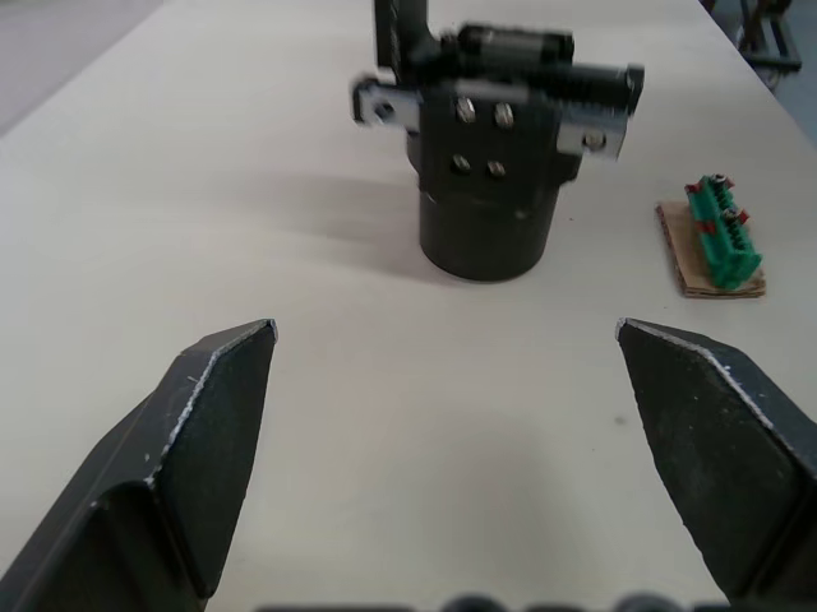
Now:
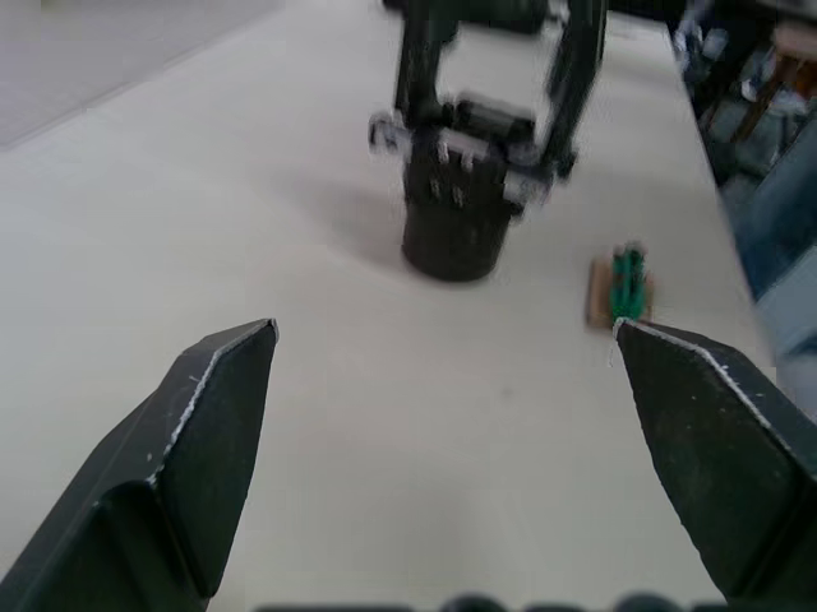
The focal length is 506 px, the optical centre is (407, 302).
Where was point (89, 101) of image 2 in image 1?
out of view
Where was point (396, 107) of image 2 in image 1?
[381, 63]
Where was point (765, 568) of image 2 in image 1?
on the gripper
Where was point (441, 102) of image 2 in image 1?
[437, 36]
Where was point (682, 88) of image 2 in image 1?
out of view
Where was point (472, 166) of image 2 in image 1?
[512, 116]
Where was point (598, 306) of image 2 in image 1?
[687, 267]
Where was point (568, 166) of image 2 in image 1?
[637, 93]
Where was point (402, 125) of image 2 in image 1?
[395, 82]
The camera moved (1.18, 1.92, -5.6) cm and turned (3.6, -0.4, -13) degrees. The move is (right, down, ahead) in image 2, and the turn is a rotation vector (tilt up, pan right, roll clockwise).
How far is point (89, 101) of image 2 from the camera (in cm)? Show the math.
Match in image 1: out of view, so can't triangulate
Depth by eye ≈ 29.8 cm
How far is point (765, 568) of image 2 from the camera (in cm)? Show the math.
Match in image 1: it moves with the camera, so can't triangulate
Depth by eye ≈ 6.4 cm
